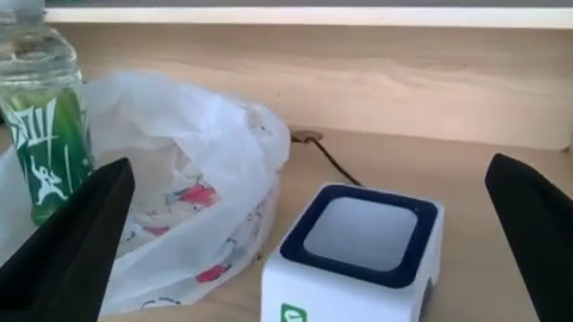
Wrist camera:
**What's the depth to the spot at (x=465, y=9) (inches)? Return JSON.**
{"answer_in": 18.3}

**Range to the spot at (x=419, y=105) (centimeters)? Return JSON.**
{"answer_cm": 61.6}

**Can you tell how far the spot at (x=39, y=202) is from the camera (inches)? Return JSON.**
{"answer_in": 15.7}

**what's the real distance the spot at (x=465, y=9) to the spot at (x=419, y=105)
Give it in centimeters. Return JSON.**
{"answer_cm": 16.9}

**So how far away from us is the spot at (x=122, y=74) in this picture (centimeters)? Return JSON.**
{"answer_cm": 51.2}

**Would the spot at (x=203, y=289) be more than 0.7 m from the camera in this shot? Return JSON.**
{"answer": false}

